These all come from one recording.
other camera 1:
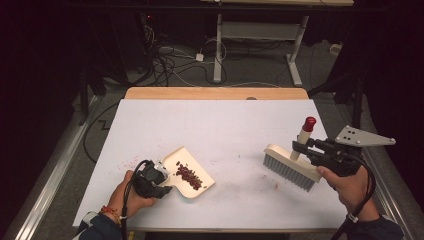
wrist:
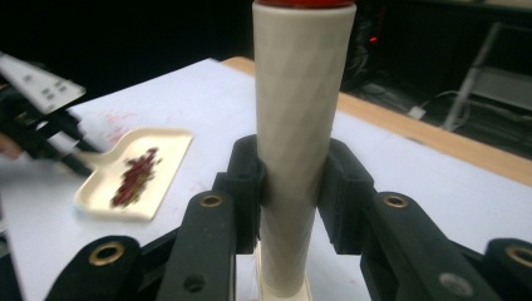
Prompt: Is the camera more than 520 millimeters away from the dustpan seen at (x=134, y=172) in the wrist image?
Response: No

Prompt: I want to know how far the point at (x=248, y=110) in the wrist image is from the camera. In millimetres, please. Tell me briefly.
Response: Approximately 520 millimeters.

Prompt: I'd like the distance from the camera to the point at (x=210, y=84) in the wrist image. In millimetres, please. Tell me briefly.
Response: Around 610 millimeters.

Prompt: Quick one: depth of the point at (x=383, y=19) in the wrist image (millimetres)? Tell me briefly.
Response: The depth is 1796 millimeters.

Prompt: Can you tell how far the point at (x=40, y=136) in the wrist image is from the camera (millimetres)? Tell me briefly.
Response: It's roughly 345 millimeters from the lens.

